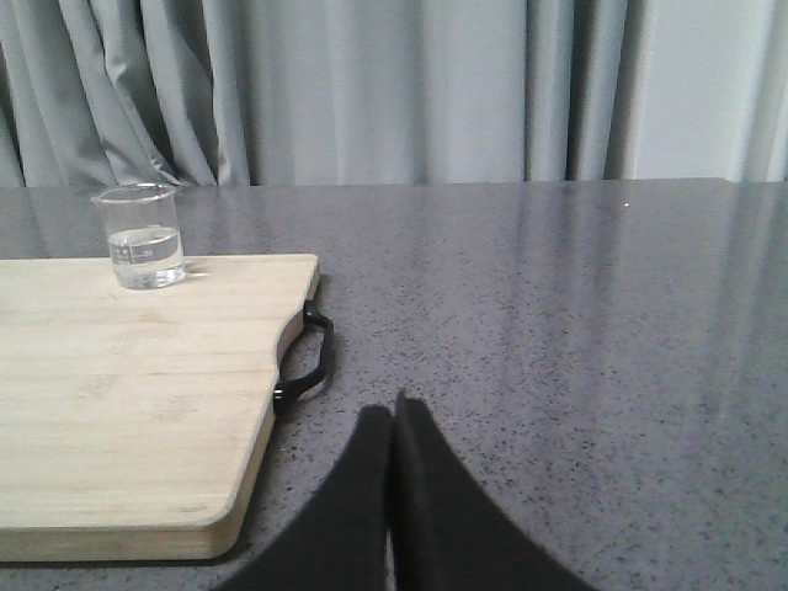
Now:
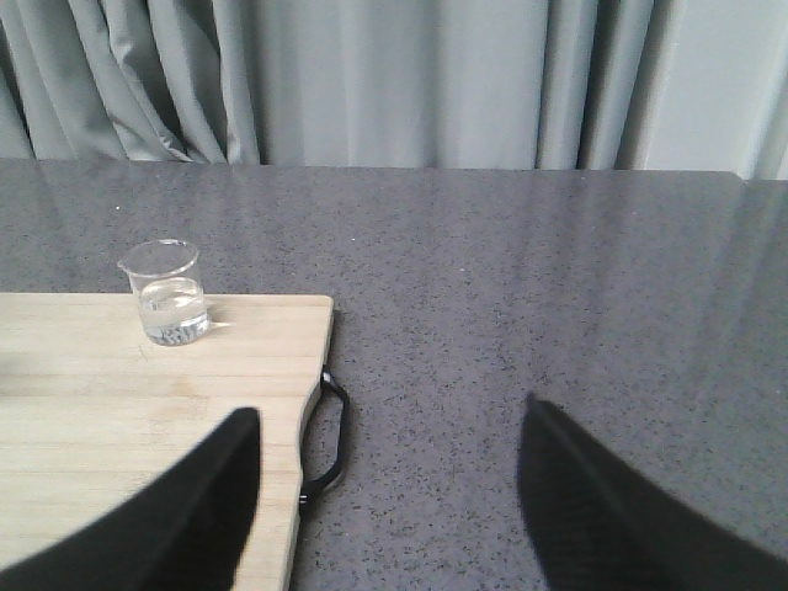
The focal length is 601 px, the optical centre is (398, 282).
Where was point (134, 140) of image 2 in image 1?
[125, 166]
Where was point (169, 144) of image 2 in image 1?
[159, 167]
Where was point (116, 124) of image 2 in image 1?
[108, 151]
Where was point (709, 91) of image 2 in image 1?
[689, 97]
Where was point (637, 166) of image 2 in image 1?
[626, 176]
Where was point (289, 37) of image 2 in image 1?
[280, 62]
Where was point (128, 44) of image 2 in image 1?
[123, 64]
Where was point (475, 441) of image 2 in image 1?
[473, 359]
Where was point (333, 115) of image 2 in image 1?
[322, 135]
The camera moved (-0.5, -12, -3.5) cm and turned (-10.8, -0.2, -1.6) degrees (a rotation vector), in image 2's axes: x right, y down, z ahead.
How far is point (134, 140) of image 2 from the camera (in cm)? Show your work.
In image 1: (125, 166)
Lens distortion: small
Corrected for the turn = (125, 166) rotated by (10.8, 0.2, 1.6) degrees = (117, 35)
Shift in y = 35 - 140 = -105 px
Pixels from centre = 35 - 282 = -247 px
Depth = (focal length × move down - pixels from centre × move ahead) / shift = (601 × (-12) - (-247) × (-3.5)) / (-105) = (-7212 - 864.5) / (-105) = -8076.5 / (-105) = 76.9 cm
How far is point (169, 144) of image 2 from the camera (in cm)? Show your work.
In image 1: (159, 167)
Lens distortion: small
Corrected for the turn = (159, 167) rotated by (10.8, 0.2, 1.6) degrees = (153, 37)
Shift in y = 37 - 144 = -107 px
Pixels from centre = 37 - 282 = -245 px
Depth = (focal length × move down - pixels from centre × move ahead) / shift = (601 × (-12) - (-245) × (-3.5)) / (-107) = (-7212 - 857.5) / (-107) = -8069.5 / (-107) = 75.4 cm
